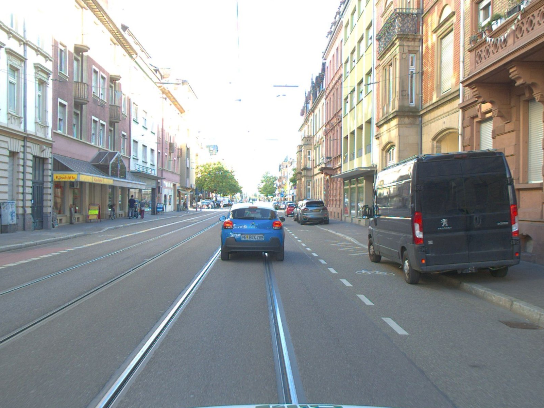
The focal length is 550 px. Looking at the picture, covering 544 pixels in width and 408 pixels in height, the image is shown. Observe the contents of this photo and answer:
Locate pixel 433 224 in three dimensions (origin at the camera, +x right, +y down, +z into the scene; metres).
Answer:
(3.08, 0.37, 10.49)

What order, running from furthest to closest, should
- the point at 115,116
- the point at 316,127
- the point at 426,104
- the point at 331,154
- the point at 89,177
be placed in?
the point at 316,127 → the point at 331,154 → the point at 115,116 → the point at 89,177 → the point at 426,104

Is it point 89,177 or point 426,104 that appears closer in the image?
point 426,104

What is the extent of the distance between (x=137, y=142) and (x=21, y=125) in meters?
25.2

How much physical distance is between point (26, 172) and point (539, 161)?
21.8m

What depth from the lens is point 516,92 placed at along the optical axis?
47.5ft

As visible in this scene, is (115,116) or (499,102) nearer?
(499,102)

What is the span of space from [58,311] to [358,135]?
32.2 metres

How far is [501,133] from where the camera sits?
15447 mm

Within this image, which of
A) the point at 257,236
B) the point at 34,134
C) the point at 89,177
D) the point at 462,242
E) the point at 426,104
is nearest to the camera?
the point at 462,242

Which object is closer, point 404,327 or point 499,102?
point 404,327

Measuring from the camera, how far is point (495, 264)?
10.4 metres

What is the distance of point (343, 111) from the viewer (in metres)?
44.0

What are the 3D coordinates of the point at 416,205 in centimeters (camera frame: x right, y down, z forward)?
(278, 3, 1056)

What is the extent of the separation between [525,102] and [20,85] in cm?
2148

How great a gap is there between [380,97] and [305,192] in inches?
1660

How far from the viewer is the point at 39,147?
2733 cm

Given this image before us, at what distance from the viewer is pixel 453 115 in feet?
65.0

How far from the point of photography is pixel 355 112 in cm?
3829

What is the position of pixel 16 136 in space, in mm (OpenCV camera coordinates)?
(-11594, -2913, 24849)

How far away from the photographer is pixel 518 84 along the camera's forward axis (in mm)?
12801

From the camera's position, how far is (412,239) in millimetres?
10856

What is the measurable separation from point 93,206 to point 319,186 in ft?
106
